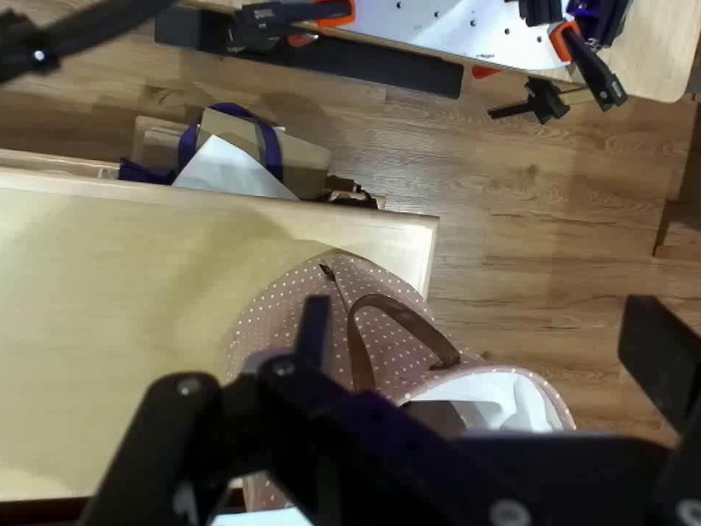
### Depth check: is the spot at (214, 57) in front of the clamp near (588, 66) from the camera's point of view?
nope

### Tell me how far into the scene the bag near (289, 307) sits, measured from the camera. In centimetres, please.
75.9 cm

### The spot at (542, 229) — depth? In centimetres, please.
163.3 cm

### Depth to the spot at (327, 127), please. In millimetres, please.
1409 mm

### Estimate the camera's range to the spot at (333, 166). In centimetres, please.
143.3 cm

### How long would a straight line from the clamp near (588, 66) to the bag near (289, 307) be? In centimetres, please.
48.1 cm

